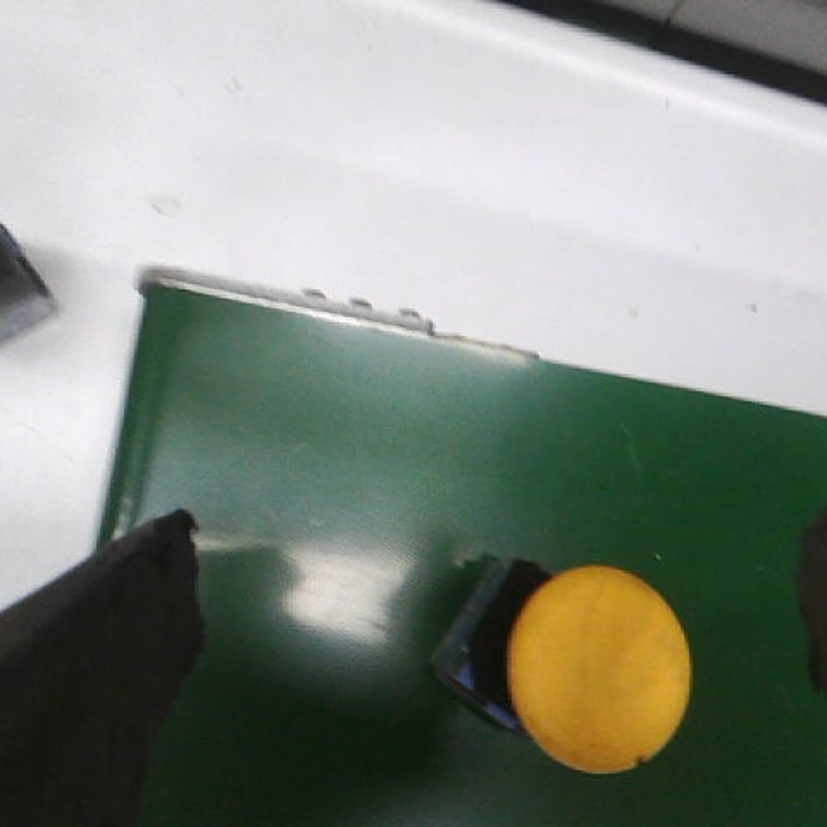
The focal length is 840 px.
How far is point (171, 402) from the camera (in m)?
0.22
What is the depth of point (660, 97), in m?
0.37
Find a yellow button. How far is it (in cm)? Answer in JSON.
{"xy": [596, 650], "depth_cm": 16.1}
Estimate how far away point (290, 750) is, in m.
0.21
